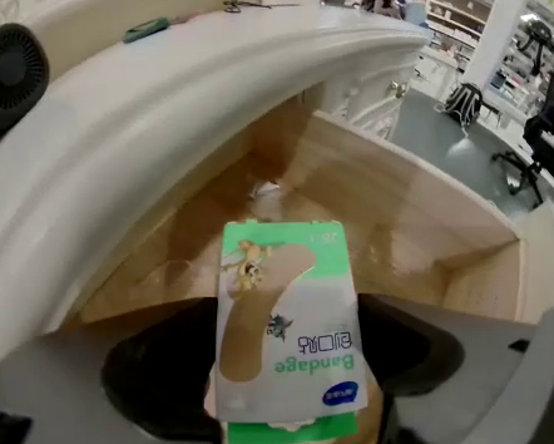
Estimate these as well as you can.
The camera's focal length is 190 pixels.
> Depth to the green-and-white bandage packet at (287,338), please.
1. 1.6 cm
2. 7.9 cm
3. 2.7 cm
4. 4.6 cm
2.
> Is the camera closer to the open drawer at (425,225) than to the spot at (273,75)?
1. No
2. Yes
1.
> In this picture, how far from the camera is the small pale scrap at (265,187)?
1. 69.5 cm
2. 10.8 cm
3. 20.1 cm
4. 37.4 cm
3.
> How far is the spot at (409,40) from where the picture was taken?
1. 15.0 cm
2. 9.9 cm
1.
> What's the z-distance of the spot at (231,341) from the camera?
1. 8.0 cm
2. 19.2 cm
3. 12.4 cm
1.
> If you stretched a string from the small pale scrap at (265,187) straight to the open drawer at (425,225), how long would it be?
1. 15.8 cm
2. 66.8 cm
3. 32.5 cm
1.
